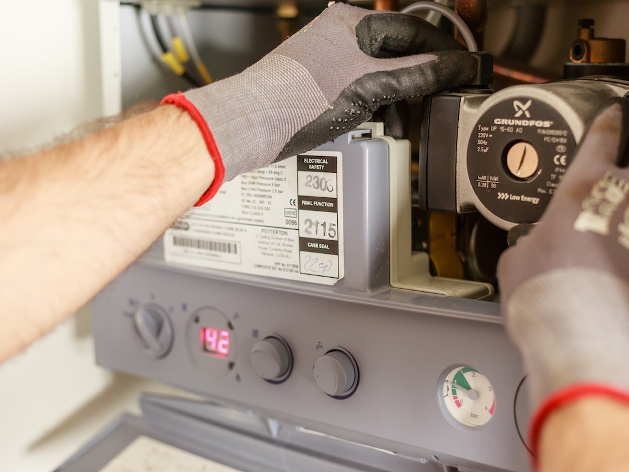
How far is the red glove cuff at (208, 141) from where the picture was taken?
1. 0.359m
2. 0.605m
2
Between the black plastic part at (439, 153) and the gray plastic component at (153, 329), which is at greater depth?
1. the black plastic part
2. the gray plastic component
2
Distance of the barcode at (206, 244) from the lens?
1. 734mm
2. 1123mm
1
